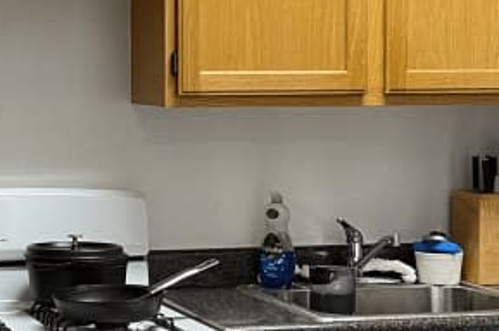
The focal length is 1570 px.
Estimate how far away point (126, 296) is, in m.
3.287
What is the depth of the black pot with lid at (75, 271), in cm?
357.0
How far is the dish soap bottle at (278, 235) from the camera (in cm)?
386.1
